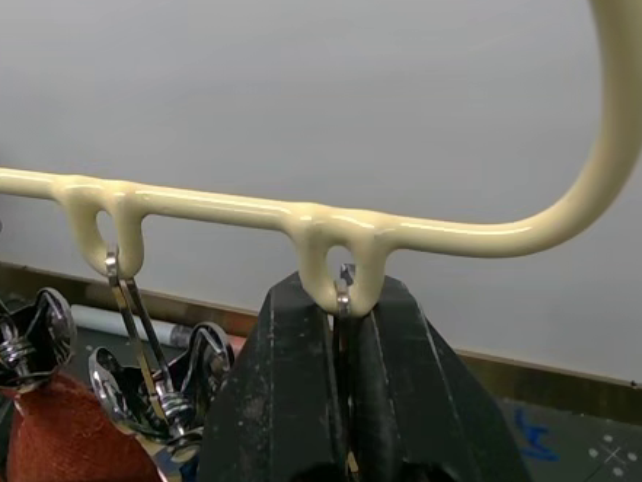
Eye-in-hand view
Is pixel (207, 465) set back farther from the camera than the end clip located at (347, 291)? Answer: no
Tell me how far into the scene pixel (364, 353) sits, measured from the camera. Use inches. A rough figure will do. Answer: Pixel (364, 353) sits about 3 in away.
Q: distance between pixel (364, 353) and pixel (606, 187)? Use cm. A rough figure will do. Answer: Roughly 4 cm.
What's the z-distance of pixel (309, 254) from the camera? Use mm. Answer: About 80 mm.
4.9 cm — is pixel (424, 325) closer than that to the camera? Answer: no
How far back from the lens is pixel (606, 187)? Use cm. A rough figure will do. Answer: Depth: 7 cm.
